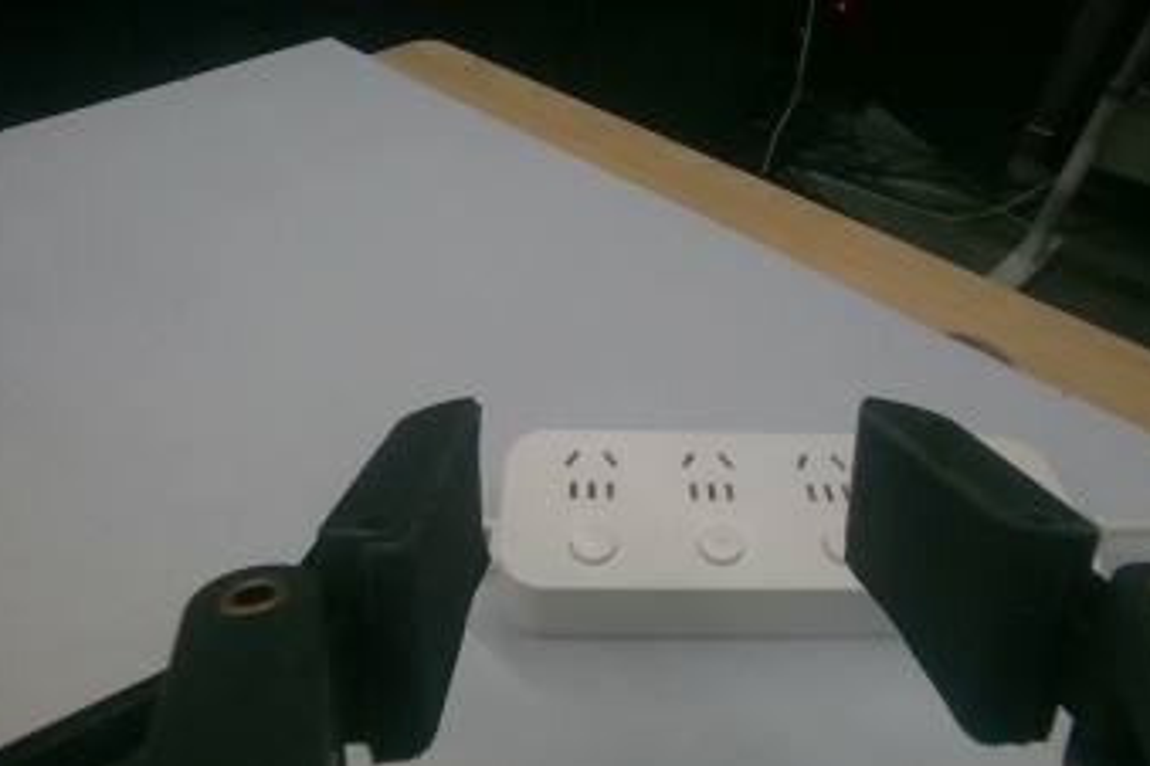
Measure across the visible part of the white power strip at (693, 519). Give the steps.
Actual size: about 7.1 cm
Opposite edges: (693, 435), (693, 635)
Size in the image = 635 - 435 = 200 px
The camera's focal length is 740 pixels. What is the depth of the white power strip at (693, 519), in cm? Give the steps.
Depth = focal length * actual size / size in the image = 740 * 7.1 / 200 = 26.3 cm
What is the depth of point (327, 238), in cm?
40.5
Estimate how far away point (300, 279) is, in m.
0.380
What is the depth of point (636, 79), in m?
1.458
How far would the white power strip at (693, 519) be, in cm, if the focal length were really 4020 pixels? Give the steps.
Depth = focal length * actual size / size in the image = 4020 * 7.1 / 200 = 142.7 cm
